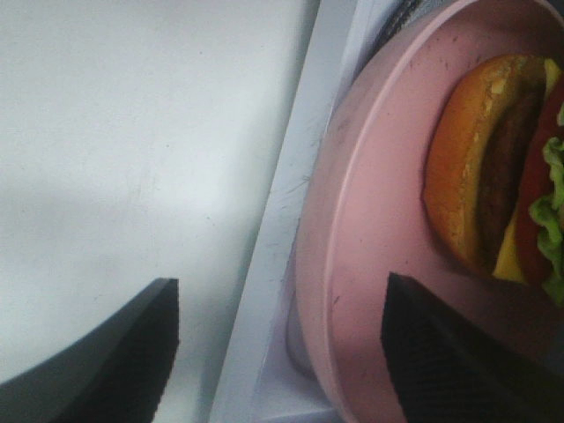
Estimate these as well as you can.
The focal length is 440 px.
> How far ahead of the fingertips, along the approach axis, is the burger?
Options: 9.3 centimetres | 19.0 centimetres
9.3 centimetres
> Which way should you move, and how far in each direction, so you point directly at the burger?
Options: 10.0 centimetres to the right and 1.0 centimetres up | 10.0 centimetres to the left and 1.0 centimetres up
10.0 centimetres to the right and 1.0 centimetres up
